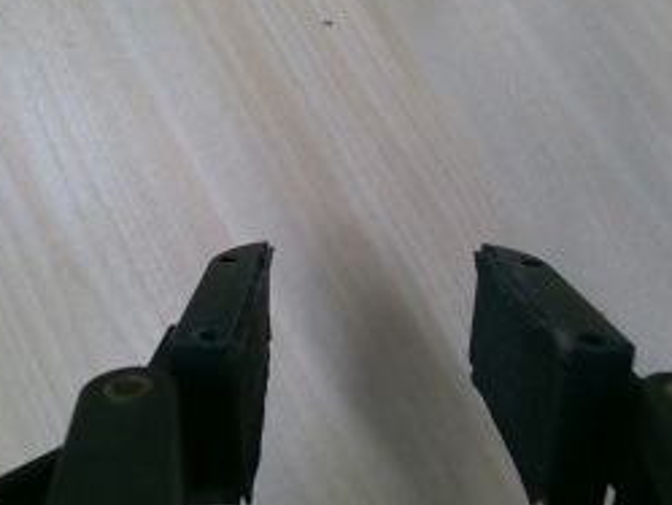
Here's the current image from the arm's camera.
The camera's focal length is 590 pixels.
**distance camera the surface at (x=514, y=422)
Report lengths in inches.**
3.2 inches

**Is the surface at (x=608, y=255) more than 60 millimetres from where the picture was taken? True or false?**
true

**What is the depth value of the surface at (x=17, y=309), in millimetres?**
138 millimetres

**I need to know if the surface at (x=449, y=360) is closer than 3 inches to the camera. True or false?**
false

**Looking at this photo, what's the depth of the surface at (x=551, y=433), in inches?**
2.8 inches

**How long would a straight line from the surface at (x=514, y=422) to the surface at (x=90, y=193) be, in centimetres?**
10.7 centimetres

